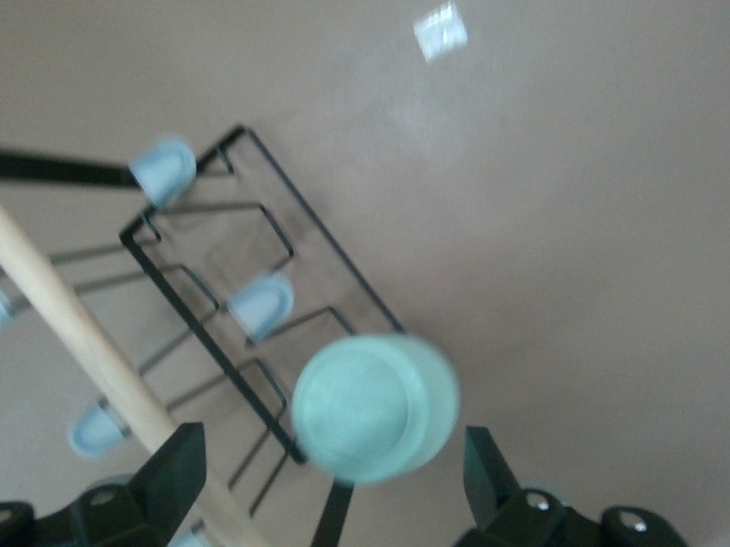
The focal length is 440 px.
Q: In which lateral direction, left or right, does the pale green cup at pixel (374, 403) sit relative to the gripper? (Use "missing" if it's out of view.)
A: Right.
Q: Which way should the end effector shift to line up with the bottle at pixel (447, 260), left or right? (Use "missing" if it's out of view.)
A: missing
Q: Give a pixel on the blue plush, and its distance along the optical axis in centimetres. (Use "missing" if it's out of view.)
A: missing
